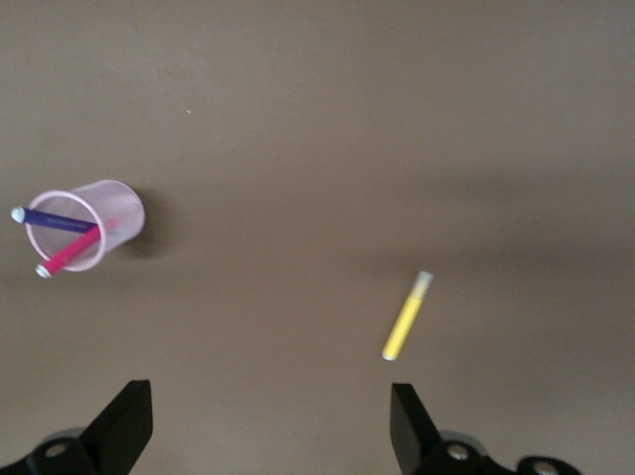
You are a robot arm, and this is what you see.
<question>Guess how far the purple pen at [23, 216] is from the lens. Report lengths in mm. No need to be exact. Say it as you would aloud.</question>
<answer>Four hundred twelve millimetres</answer>
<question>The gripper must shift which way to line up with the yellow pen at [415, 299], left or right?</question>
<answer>Right</answer>
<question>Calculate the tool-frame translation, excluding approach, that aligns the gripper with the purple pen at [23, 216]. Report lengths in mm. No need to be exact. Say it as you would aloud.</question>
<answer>Left by two hundred seventy-three millimetres, up by sixty millimetres</answer>
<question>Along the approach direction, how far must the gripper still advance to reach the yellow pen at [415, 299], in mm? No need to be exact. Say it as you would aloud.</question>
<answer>Three hundred fifty millimetres</answer>
